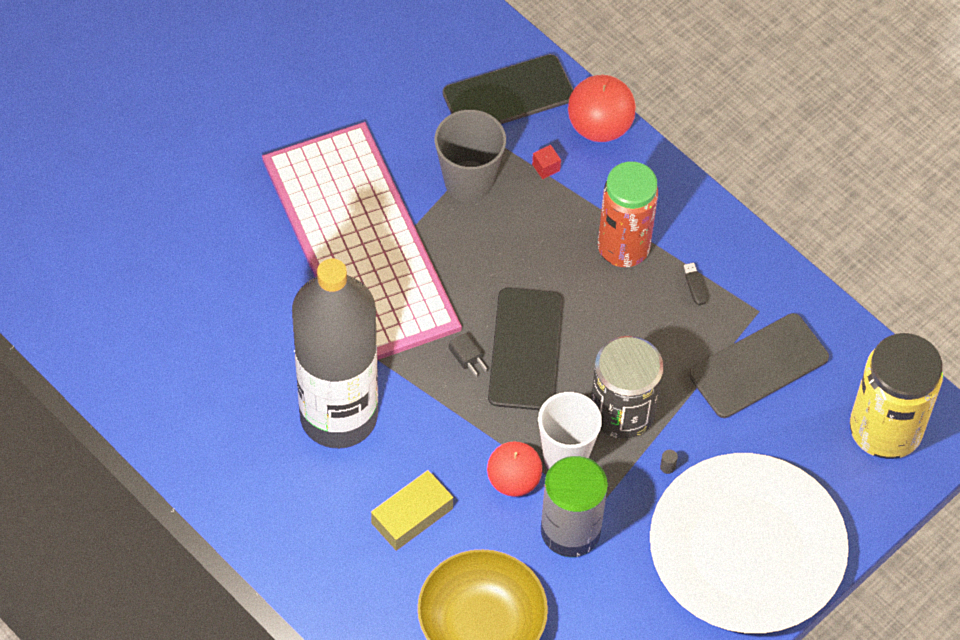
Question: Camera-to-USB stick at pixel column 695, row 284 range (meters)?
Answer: 3.1 metres

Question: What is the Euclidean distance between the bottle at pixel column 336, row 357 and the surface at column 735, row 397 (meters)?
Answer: 0.5 metres

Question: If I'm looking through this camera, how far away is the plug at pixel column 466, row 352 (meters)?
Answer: 3.1 metres

